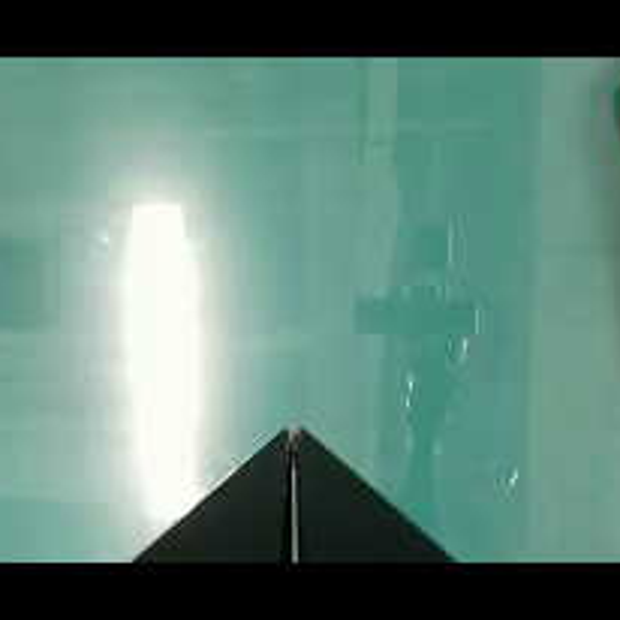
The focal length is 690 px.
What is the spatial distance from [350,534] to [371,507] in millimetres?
11

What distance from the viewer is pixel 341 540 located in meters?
0.116

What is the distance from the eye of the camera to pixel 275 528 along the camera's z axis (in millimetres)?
114

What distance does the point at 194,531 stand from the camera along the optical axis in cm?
11.0

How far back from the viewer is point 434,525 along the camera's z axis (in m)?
0.416

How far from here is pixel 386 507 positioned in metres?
0.125

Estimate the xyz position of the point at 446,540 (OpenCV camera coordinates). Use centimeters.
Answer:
(8.2, 13.8, 41.5)

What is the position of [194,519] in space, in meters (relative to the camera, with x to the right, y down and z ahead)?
(-0.020, 0.036, 0.116)

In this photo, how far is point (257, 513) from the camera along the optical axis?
0.119 m

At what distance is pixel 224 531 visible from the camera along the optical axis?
0.364 feet

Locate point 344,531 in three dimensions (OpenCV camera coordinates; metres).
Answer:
(0.006, 0.038, 0.117)

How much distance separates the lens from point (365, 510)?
4.84 inches

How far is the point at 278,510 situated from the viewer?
4.73 inches
